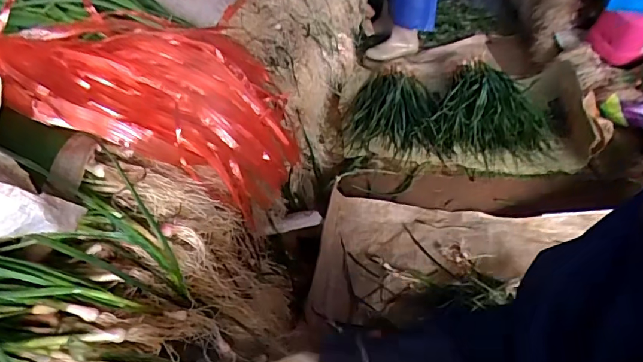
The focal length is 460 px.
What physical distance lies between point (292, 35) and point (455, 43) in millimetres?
1369

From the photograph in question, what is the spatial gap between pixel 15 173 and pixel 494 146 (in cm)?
127.4

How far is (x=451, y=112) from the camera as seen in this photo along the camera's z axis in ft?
4.924

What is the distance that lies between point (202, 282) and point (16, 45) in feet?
1.231

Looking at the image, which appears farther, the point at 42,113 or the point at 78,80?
the point at 78,80

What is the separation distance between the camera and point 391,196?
50.11 inches

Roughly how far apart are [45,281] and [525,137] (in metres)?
1.393

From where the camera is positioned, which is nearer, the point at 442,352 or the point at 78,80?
the point at 442,352

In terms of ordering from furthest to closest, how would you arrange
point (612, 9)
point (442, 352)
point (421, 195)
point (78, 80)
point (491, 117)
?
point (612, 9)
point (491, 117)
point (421, 195)
point (78, 80)
point (442, 352)

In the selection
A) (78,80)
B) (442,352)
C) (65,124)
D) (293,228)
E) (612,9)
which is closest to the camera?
(442,352)

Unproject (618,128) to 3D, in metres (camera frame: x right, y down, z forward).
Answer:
(0.976, -0.171, 1.496)

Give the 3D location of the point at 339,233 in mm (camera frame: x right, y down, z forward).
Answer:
(44, 124, 1087)

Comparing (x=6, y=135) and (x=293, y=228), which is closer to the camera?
(x=6, y=135)

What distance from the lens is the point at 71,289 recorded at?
1.364 ft

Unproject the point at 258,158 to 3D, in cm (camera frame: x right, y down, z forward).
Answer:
(-9.3, -3.3, 67.4)

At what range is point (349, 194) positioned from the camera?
1255 mm

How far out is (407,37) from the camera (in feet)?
6.474

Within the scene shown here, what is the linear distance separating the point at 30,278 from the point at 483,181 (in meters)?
1.177

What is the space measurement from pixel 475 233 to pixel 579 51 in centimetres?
113.6

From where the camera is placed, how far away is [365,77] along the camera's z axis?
5.723 feet

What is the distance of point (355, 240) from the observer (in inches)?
43.30

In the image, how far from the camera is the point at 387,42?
2.038 metres

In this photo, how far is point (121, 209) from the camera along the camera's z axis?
50.6 cm
